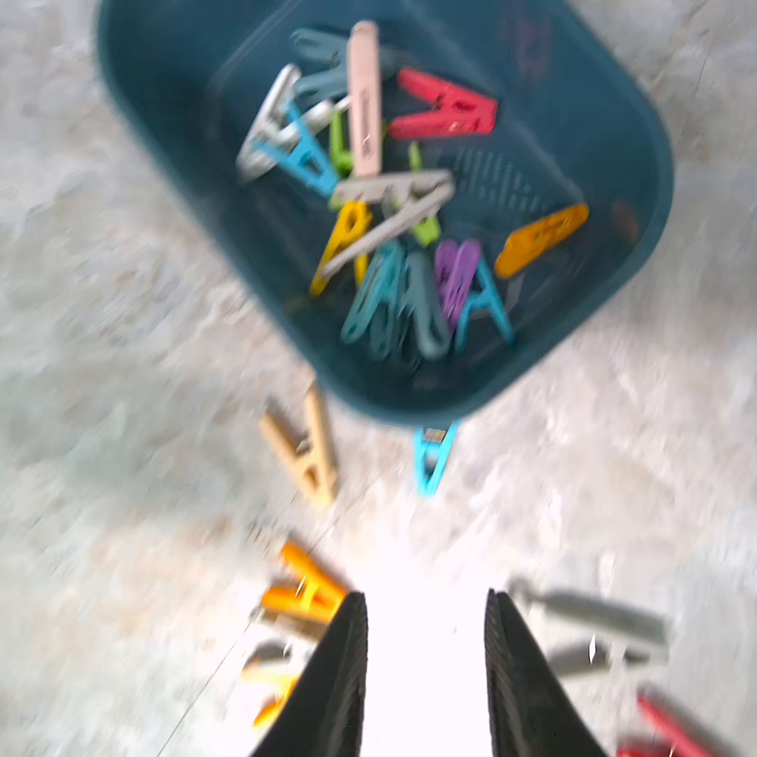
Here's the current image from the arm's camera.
Which way should the wrist camera pan, right or left, to bring the orange clothespin at (x=542, y=234) to the middle of the image?
(A) left (B) right
B
If this photo were flipped horizontally, which side would the dark teal storage box at (x=193, y=58) be on, right or left?
(A) left (B) right
B
